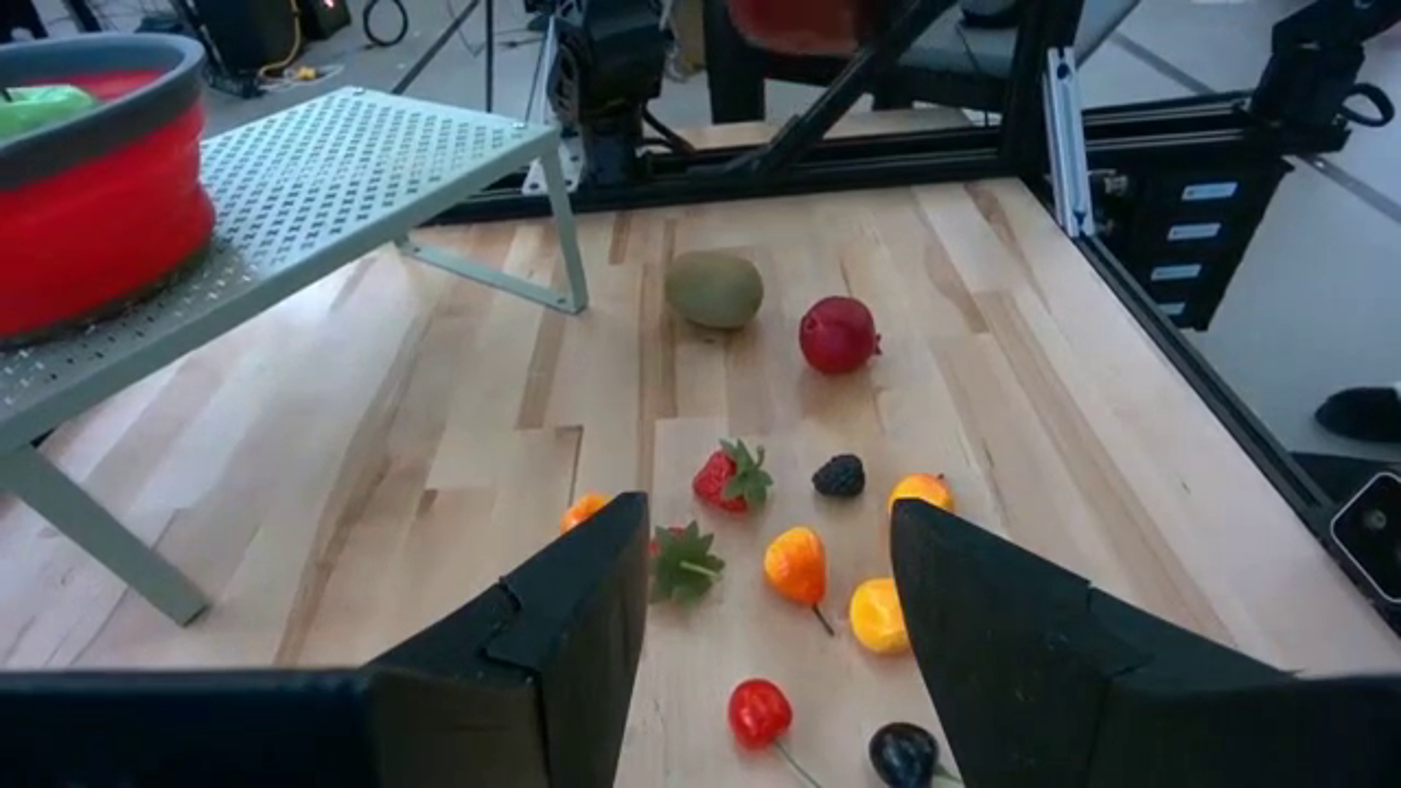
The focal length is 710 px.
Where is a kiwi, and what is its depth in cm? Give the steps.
Pixel: (712, 276)
Edge pixels: (666, 291), (762, 291)
Size in pixels = 762 - 666 = 96 px
True size: about 6.5 cm
Distance from the camera = focal length * true size / size in pixels = 710 * 6.5 / 96 = 48.1 cm
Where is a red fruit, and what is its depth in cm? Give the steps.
Pixel: (839, 340)
Edge pixels: (802, 352), (871, 317)
Size in pixels = sqrt((871 - 802)^2 + (352 - 317)^2) = 77 px
True size: about 4.6 cm
Distance from the camera = focal length * true size / size in pixels = 710 * 4.6 / 77 = 42.4 cm
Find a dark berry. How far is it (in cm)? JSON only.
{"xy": [839, 480], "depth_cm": 36.4}
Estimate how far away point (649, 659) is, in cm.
31.3
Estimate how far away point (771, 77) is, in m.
0.842
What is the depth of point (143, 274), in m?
0.298
